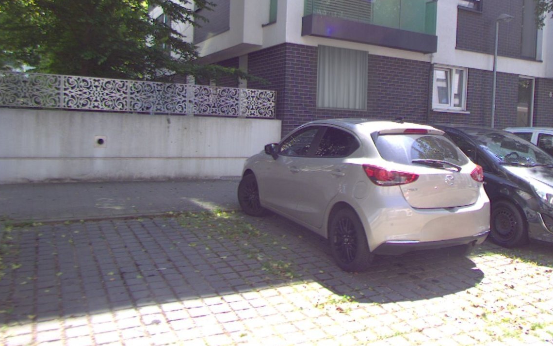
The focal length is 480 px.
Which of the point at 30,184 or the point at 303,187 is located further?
the point at 30,184

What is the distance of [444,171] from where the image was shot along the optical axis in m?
4.59

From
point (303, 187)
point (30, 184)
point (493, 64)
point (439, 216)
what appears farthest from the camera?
point (493, 64)

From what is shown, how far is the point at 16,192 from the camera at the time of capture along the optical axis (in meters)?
7.75

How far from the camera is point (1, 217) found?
20.4 ft

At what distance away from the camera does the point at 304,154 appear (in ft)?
18.2

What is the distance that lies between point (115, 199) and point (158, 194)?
0.65m

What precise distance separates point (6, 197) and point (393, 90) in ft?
29.1

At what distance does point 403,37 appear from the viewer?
11610 millimetres

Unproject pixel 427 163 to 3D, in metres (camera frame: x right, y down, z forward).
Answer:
(1.47, -0.08, 4.52)

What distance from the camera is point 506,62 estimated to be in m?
14.0

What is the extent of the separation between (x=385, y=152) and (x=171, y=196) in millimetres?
4199

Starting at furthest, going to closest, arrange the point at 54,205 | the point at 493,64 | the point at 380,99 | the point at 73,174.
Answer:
the point at 493,64 → the point at 380,99 → the point at 73,174 → the point at 54,205

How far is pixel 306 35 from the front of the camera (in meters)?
10.9

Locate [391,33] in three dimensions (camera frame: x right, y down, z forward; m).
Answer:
(2.86, -3.30, 11.43)

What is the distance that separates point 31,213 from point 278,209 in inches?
122

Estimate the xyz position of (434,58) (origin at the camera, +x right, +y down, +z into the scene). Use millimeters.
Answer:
(4430, -3052, 12822)

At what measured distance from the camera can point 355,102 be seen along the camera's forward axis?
11.8 m

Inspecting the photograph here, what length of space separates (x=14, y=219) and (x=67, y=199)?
3.96 ft

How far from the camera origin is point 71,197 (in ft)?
24.6

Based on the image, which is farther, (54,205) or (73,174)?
(73,174)

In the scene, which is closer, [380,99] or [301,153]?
[301,153]

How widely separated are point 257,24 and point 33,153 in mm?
5740
